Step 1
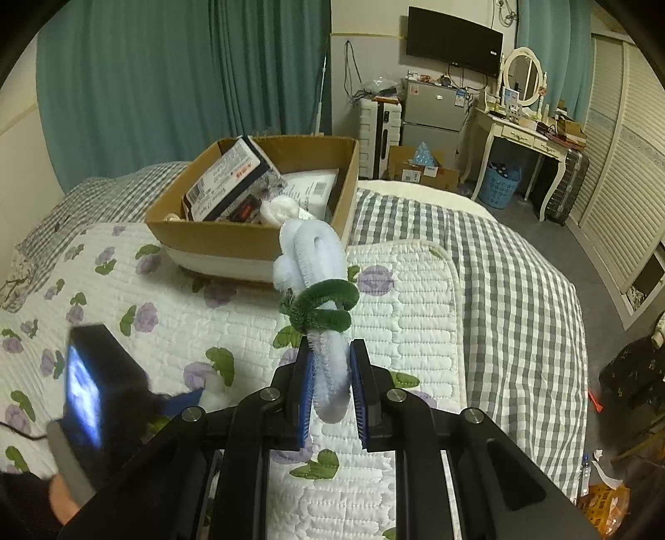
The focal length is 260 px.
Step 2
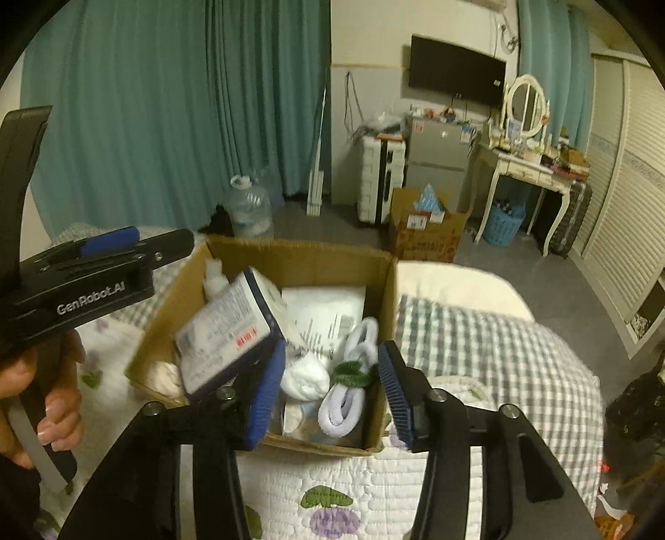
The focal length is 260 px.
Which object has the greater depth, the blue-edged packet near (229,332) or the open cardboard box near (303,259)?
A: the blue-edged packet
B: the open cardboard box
B
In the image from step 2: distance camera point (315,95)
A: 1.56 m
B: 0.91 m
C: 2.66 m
A
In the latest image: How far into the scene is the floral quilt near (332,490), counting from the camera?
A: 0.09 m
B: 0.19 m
B
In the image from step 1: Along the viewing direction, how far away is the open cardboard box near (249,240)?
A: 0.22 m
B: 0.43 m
A
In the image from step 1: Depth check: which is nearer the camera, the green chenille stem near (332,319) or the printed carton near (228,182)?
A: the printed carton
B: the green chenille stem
B
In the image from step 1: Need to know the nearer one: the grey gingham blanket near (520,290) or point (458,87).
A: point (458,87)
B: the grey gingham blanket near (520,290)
B
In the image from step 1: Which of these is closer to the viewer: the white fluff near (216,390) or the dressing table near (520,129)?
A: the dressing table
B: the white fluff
B
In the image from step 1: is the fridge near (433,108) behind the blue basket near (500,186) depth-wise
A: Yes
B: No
B
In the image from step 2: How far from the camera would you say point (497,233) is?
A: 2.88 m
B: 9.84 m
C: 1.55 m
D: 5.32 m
C
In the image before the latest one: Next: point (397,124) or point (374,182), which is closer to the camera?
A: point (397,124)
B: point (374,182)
B
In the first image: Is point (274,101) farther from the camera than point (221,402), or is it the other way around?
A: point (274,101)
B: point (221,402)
A
